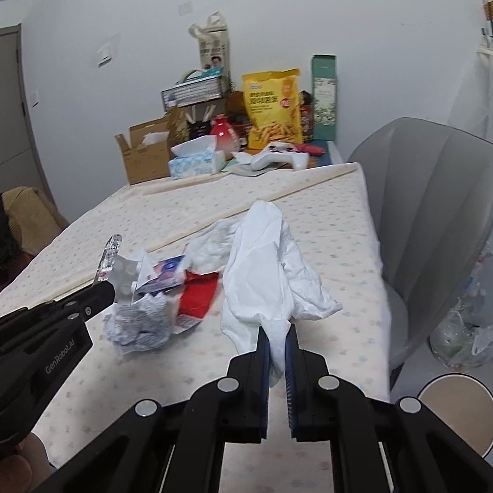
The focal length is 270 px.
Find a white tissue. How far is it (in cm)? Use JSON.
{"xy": [269, 286], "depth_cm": 13.4}
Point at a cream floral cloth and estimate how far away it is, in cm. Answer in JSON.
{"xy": [274, 484], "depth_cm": 14.9}
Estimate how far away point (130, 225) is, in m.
0.501
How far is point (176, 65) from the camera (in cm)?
86.9
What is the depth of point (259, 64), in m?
0.863
